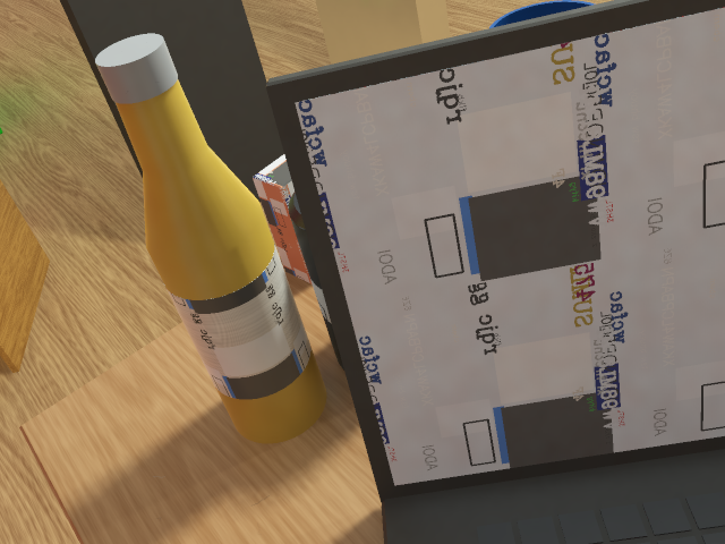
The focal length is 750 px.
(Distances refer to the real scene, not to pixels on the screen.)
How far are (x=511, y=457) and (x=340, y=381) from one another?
5.15 inches

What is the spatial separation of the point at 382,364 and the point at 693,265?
5.36 inches

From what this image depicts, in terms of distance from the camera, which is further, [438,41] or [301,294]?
[301,294]

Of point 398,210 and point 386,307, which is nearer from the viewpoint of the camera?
point 398,210

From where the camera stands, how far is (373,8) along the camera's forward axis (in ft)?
6.522

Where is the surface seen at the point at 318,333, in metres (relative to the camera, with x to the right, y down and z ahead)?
(-0.029, 0.041, 0.495)

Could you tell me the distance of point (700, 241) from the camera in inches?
12.05

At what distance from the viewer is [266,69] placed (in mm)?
2560

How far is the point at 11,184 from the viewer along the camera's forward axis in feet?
7.571

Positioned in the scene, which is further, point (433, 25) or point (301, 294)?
point (433, 25)

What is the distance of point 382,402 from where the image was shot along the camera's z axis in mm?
345

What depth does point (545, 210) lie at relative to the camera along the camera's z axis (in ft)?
0.979

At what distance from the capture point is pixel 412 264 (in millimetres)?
310

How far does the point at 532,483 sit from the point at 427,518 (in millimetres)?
54

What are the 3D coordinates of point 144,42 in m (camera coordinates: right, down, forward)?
(-0.092, -0.097, 0.313)

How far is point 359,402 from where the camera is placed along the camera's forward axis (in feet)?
1.135

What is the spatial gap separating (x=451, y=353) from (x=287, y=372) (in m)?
0.110

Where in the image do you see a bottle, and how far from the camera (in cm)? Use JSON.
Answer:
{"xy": [214, 252], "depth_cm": 34.5}
